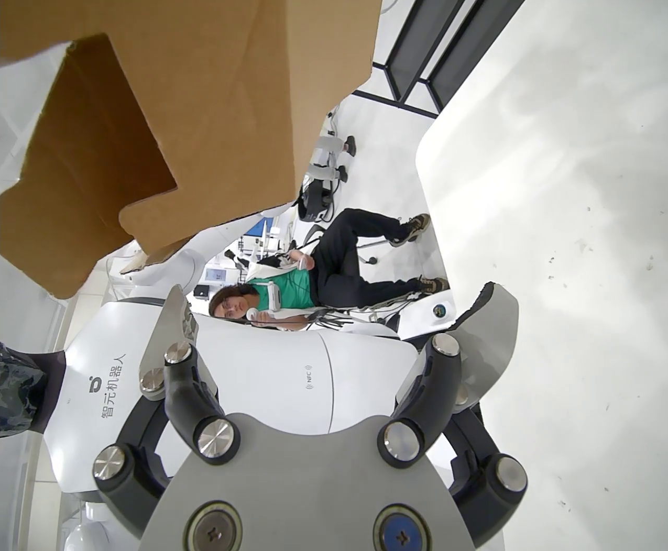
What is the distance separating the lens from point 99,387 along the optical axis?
294 millimetres

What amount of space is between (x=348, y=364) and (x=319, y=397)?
7.3 centimetres

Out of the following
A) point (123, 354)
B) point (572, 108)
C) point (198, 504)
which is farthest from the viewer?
point (123, 354)

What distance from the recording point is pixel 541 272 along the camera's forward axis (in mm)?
308

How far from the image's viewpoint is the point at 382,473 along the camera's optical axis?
55 millimetres

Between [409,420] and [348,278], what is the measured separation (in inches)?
46.44

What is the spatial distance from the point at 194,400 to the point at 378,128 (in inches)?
93.14

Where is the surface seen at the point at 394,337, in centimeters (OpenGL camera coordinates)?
(12.7, -13.4, -56.2)

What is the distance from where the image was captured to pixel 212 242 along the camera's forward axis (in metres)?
0.497

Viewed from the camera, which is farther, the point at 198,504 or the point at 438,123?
the point at 438,123

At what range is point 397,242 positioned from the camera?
57.59 inches

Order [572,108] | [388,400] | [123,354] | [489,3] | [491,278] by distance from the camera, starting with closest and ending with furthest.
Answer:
[572,108], [123,354], [491,278], [388,400], [489,3]

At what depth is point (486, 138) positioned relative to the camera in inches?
15.03

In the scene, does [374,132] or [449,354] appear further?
[374,132]

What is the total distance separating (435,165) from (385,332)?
0.369 meters

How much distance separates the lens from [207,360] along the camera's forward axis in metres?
0.373

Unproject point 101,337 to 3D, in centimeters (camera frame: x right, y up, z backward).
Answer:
(-33.5, -9.0, -33.4)

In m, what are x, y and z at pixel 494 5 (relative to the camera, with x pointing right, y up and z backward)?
(0.615, 1.016, -0.813)

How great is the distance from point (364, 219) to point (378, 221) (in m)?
0.084

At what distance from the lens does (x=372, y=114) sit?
213.8 cm

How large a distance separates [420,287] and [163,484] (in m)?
1.295

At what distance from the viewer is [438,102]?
1061mm

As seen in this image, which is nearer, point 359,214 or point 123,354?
point 123,354
